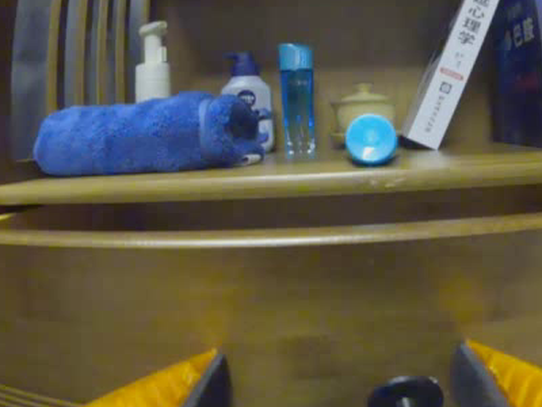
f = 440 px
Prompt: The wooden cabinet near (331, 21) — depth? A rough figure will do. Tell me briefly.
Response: It's roughly 22 inches from the lens.

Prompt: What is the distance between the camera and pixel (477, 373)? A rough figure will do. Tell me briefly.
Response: Looks like 5 inches.

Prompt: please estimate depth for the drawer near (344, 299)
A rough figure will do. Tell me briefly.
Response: I'd say 6 inches.

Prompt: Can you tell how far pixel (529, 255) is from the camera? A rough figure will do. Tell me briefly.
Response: It's 5 inches away.

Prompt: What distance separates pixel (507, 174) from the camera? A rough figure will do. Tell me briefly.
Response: Approximately 9 inches.

